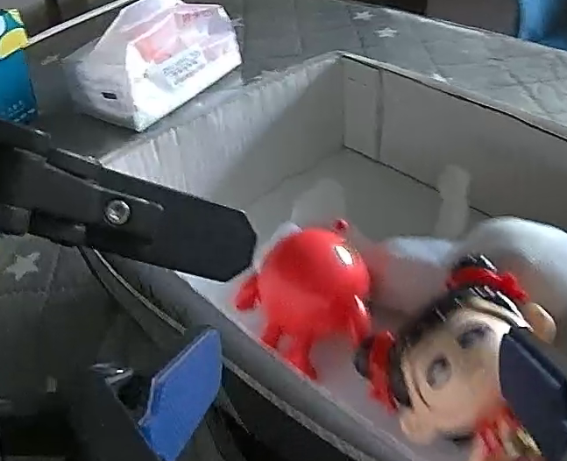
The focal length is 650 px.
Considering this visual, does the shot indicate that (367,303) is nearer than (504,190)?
Yes

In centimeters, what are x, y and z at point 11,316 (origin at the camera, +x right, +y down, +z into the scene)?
(-15.1, 4.9, 33.7)

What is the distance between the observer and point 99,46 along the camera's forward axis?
0.466m

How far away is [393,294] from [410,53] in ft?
1.076

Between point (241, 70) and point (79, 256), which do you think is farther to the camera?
point (241, 70)

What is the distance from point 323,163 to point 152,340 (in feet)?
0.540

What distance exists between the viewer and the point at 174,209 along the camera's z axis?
0.495 feet

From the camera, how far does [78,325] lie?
32.9 centimetres

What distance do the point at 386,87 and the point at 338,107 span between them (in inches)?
1.61

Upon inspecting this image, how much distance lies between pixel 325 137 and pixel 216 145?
83 mm

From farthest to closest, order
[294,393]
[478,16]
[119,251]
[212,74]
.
[478,16] → [212,74] → [294,393] → [119,251]

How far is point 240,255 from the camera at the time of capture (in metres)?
0.165

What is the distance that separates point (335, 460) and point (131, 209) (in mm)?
101

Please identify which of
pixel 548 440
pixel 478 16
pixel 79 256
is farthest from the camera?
pixel 478 16

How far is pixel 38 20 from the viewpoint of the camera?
2947 millimetres

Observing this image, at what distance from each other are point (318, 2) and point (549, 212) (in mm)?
446

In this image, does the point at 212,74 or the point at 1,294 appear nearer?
the point at 1,294

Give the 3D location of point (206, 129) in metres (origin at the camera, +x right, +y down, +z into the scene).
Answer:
(-0.042, -0.053, 0.345)

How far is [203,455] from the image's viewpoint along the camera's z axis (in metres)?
0.263

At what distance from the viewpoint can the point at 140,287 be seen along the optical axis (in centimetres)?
25.2

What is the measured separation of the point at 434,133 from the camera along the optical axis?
35.7 centimetres

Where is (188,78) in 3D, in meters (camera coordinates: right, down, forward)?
(-0.076, -0.119, 0.504)

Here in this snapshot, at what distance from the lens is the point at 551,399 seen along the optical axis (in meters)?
0.101
